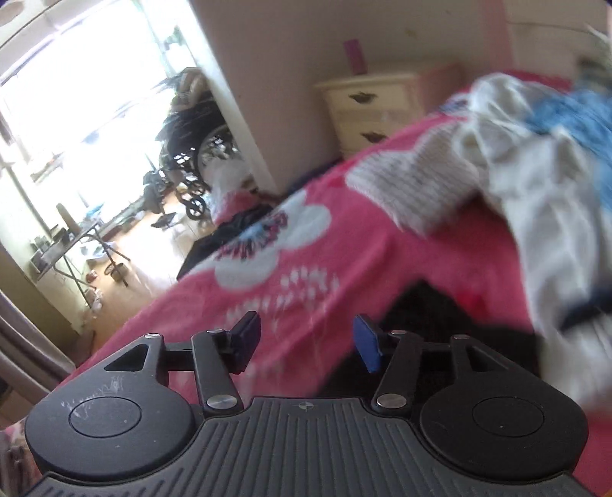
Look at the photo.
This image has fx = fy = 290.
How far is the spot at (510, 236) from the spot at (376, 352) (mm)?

Straight line: 263 mm.

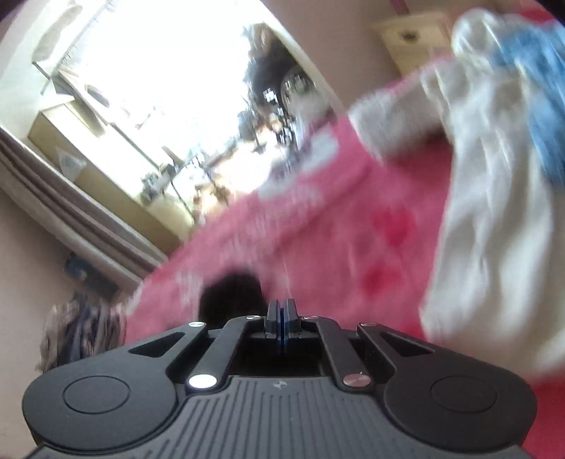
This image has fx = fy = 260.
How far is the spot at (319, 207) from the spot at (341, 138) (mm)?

Straight line: 165 mm.

